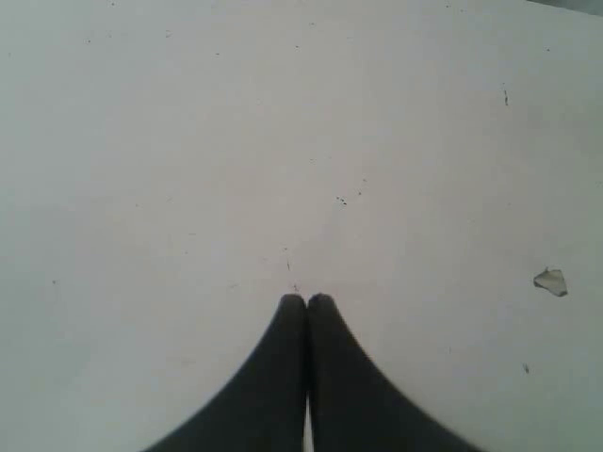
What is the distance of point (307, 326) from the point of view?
0.318 ft

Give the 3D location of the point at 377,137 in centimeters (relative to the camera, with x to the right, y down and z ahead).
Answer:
(6.4, -5.7, 38.5)

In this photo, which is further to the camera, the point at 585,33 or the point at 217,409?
the point at 585,33

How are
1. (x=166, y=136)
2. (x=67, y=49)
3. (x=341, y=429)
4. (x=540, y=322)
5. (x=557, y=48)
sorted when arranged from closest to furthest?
(x=341, y=429) → (x=540, y=322) → (x=166, y=136) → (x=67, y=49) → (x=557, y=48)

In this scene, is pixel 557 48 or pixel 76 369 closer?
pixel 76 369

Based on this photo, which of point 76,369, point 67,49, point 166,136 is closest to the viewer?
point 76,369

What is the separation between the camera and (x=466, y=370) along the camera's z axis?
247 mm

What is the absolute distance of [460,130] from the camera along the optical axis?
406 millimetres

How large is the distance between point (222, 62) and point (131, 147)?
0.472ft

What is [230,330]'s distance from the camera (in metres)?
0.246

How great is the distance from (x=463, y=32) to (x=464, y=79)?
0.113 meters

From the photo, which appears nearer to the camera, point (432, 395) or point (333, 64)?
point (432, 395)

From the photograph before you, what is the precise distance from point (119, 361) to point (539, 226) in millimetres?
286

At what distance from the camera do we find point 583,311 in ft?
0.931

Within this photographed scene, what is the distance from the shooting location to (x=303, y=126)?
0.382 m

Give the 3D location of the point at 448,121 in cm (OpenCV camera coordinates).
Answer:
(13.1, -7.4, 41.3)

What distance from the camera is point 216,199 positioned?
0.311 metres

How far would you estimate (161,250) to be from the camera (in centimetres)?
27.6

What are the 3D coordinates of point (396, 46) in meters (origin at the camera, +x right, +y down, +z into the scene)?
(0.104, -0.171, 0.502)

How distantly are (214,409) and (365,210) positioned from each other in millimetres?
260

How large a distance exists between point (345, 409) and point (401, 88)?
412mm

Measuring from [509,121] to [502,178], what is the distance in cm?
8.9

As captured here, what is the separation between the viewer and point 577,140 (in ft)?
1.368
